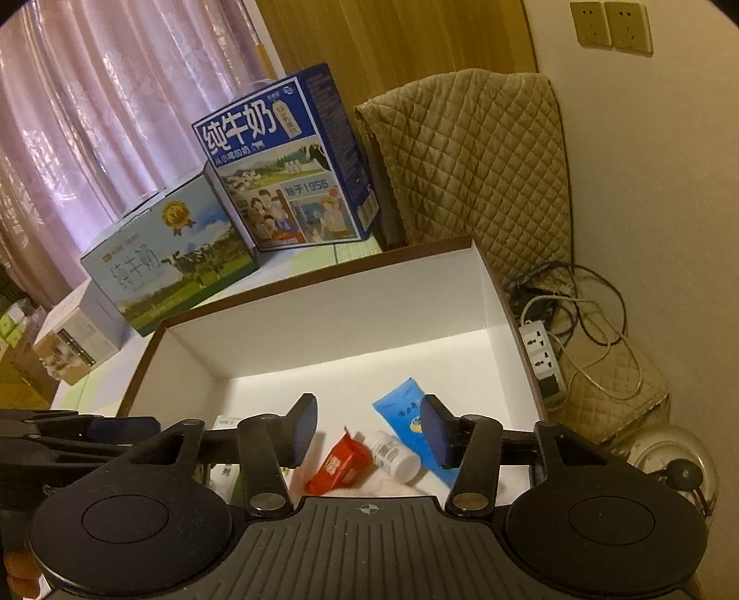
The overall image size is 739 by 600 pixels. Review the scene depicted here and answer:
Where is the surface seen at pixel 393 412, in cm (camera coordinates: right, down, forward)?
(2.3, 8.5, 31.1)

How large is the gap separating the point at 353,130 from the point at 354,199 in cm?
14.1

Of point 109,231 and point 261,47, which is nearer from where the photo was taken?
point 109,231

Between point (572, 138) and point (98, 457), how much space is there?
32.96 inches

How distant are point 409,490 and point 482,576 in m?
0.223

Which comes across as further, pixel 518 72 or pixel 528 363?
pixel 518 72

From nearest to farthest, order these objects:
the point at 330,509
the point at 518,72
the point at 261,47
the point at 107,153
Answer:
1. the point at 330,509
2. the point at 518,72
3. the point at 261,47
4. the point at 107,153

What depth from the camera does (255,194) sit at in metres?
0.527

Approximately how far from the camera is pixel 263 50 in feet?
2.200

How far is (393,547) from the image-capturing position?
0.047 metres

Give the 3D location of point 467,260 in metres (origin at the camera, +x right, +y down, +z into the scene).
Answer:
(0.084, -0.051, 0.286)

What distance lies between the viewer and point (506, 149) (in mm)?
582

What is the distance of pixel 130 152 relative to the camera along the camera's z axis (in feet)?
3.562

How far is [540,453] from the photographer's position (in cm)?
7.3

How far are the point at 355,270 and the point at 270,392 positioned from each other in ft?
0.595

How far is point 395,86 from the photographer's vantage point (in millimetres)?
521

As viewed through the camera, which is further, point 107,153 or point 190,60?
point 107,153

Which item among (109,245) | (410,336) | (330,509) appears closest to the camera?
(330,509)

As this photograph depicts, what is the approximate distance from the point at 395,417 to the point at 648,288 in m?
0.599

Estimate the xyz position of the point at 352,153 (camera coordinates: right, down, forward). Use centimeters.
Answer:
(-2.6, -25.7, 48.9)

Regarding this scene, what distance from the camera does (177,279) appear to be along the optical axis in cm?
53.6

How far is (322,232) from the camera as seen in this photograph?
21.69 inches

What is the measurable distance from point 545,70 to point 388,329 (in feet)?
2.169
